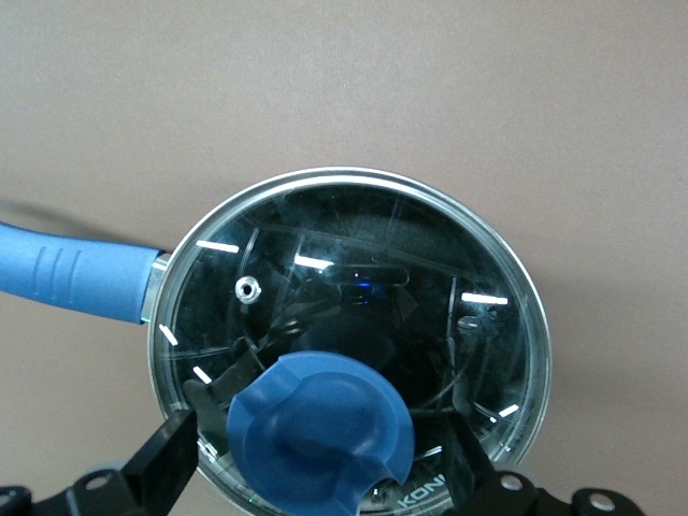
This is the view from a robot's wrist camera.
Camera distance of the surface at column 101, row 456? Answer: 0.308 m
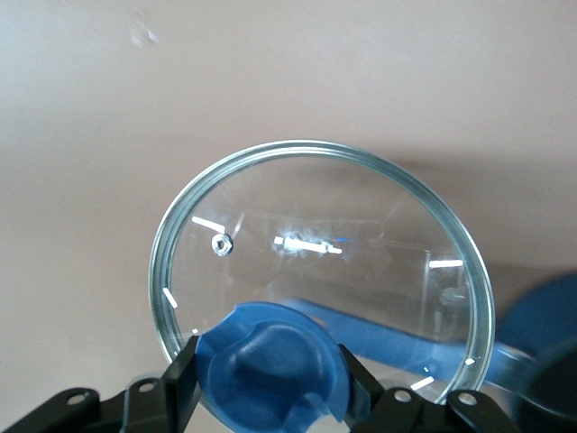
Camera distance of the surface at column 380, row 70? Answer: 0.277 m
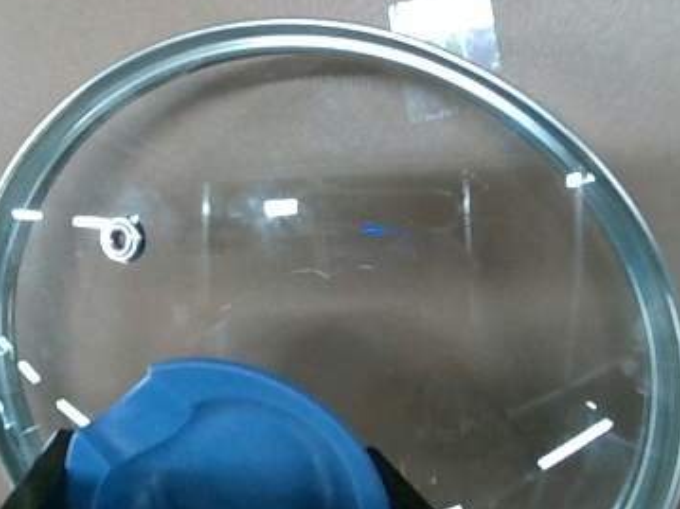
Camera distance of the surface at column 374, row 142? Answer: 0.176 m
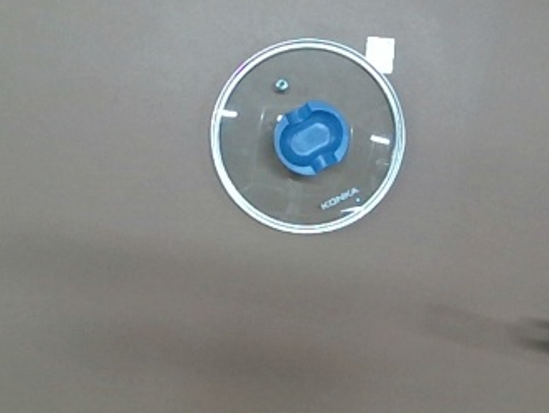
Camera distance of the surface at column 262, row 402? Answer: 0.604 m
